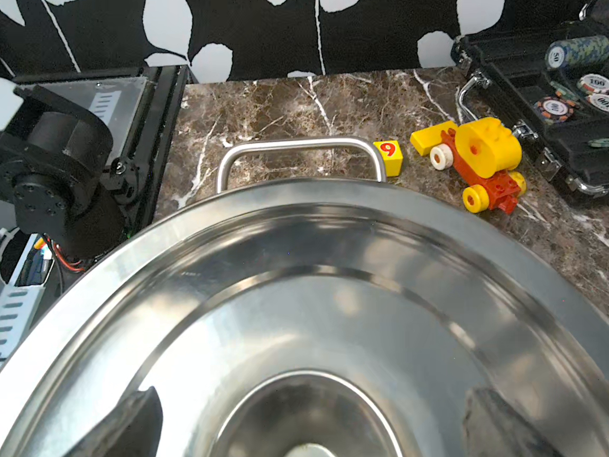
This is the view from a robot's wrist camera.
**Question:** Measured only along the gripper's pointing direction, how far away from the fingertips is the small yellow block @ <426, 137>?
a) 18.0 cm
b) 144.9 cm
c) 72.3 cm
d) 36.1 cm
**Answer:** d)

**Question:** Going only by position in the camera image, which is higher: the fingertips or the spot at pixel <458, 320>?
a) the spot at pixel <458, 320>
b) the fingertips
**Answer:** a)

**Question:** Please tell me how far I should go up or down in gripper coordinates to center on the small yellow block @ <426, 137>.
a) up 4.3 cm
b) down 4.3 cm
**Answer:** b)

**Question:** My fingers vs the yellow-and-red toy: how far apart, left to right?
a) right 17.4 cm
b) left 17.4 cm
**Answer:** a)

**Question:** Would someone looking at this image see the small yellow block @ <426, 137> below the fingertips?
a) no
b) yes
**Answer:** a)

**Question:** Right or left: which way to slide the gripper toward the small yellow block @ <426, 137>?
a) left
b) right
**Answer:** b)

